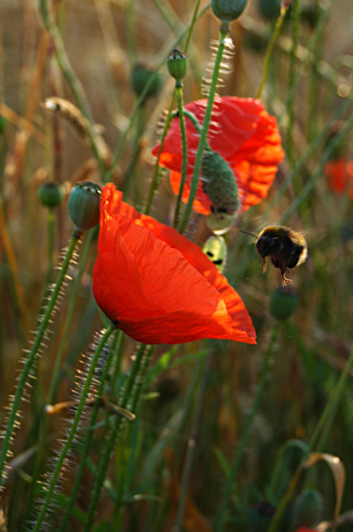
Question: Work out how far the green stem near x=206, y=126 is from the camera's viewpoint. (Unit: millimetres) No need to be exact.
Answer: The camera is 274 millimeters from the green stem near x=206, y=126.

Question: Straight-line distance, the spot at x=230, y=3 to the red poppy flower near x=161, y=281 (millimetres)? No need to be exact.
Answer: Estimated: 95 millimeters.

Question: Can you tell how far the flying bumblebee is from the camera (millimetres)? No need to be exact.
Answer: The camera is 299 millimeters from the flying bumblebee.

